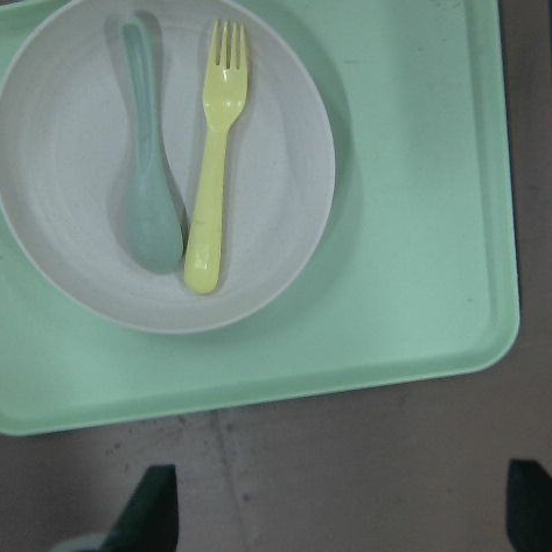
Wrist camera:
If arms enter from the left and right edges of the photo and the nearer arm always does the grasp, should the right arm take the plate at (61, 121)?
no

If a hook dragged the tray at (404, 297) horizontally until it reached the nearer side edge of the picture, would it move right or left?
right

